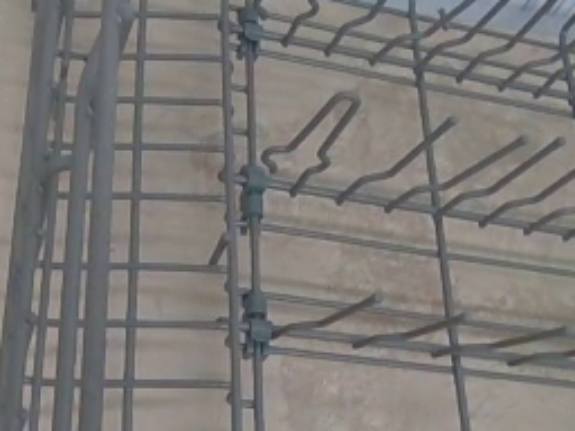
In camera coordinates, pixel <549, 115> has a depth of 63.1 centimetres.
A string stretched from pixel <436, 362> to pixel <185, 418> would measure 15.1 centimetres.
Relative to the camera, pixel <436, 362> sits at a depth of 49.1 centimetres.
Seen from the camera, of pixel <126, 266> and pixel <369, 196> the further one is pixel <369, 196>.
